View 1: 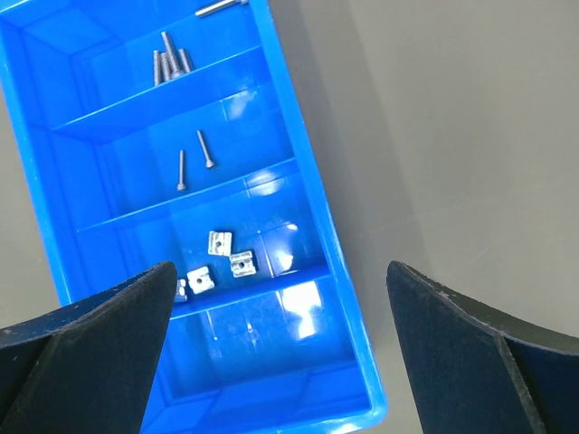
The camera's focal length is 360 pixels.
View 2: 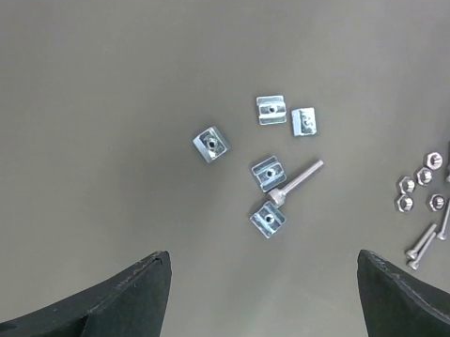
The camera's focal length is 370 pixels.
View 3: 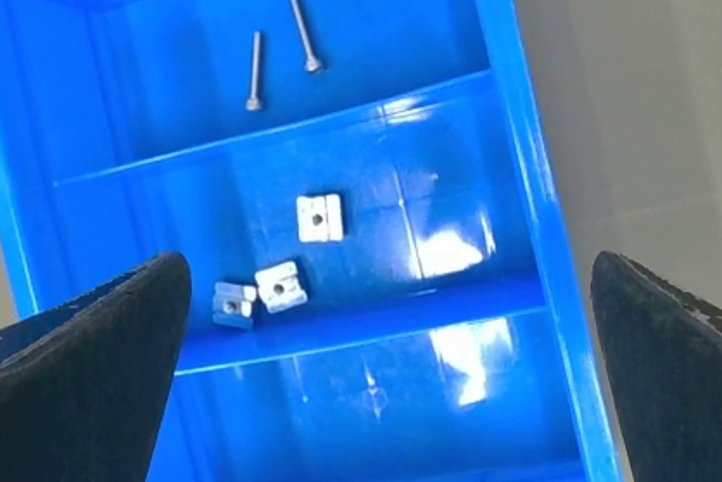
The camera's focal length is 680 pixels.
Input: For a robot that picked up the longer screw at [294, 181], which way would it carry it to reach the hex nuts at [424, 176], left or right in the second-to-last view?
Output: right
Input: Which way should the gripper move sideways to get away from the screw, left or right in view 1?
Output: right
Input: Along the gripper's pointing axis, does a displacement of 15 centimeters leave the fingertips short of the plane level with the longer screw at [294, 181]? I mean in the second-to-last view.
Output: no
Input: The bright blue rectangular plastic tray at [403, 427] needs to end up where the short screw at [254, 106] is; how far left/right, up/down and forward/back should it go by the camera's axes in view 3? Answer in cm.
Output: 6.6 centimeters to the left, then 14.4 centimeters up, then 0.0 centimeters back
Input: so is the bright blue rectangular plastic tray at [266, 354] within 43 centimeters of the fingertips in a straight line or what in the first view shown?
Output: yes
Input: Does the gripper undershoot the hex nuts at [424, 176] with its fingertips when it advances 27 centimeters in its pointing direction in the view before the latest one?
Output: no
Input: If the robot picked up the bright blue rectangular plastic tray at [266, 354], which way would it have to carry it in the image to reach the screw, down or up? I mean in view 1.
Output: up
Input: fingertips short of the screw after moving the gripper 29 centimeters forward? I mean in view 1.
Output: no
